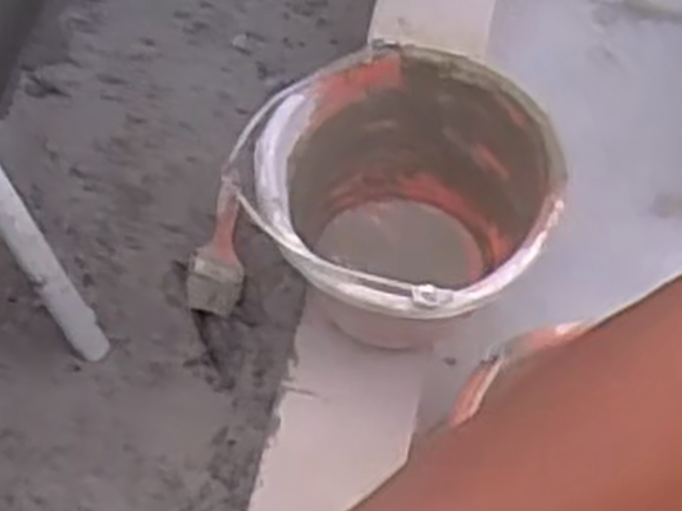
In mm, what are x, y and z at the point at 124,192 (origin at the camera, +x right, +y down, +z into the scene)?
(-231, -67, 1257)

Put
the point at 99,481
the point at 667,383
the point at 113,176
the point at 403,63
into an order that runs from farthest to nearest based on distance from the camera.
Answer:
the point at 113,176 > the point at 99,481 > the point at 403,63 > the point at 667,383

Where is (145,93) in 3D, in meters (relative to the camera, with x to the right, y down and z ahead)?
(-0.215, -0.178, 1.305)

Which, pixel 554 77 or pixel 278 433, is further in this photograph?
pixel 554 77

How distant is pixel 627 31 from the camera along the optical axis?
4.251ft

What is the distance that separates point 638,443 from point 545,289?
0.86 metres

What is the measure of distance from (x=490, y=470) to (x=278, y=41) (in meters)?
1.09

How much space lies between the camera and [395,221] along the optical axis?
107.2cm

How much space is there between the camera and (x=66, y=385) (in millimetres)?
1154

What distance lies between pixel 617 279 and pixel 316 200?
306 millimetres

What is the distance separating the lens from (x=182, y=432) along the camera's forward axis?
3.661 feet

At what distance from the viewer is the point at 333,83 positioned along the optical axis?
3.113 ft

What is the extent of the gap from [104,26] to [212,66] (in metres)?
0.13

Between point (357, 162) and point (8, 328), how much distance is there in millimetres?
437

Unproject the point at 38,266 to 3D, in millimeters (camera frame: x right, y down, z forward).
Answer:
(-277, 10, 1072)

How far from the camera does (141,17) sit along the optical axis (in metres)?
1.34

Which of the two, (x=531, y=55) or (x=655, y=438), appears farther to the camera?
(x=531, y=55)

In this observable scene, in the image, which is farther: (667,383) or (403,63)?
(403,63)

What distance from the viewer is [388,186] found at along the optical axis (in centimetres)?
104.7

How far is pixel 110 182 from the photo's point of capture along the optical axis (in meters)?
1.26

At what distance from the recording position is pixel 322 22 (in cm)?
136.4

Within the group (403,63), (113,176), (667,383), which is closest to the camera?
(667,383)

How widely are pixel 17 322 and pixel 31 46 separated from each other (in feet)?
0.99
